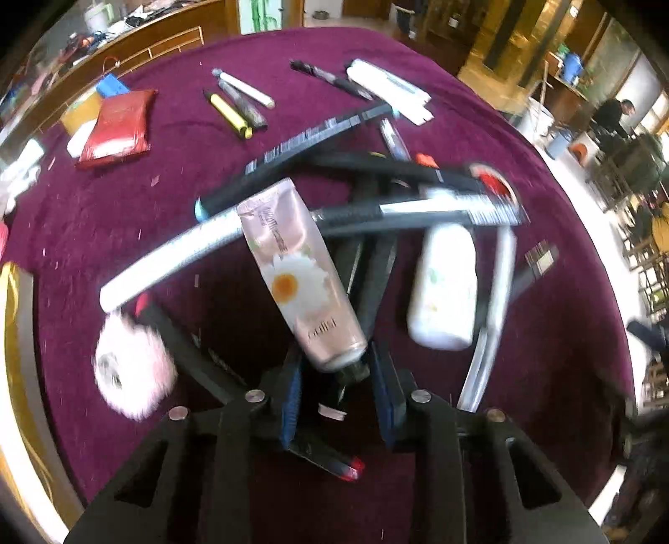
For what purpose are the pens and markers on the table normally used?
They are normally used for writing or drawing.
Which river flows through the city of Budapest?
The Danube flows through Budapest.
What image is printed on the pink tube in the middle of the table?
A white daisy with a yellow-orange centre is printed on it.
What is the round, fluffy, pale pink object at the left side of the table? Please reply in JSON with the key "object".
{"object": "pom-pom"}
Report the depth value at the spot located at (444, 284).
11.7 cm
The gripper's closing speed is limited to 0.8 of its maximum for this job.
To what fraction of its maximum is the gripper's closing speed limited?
The gripper's closing speed is limited to 0.8 of its maximum.
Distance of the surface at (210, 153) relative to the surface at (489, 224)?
21.0 cm
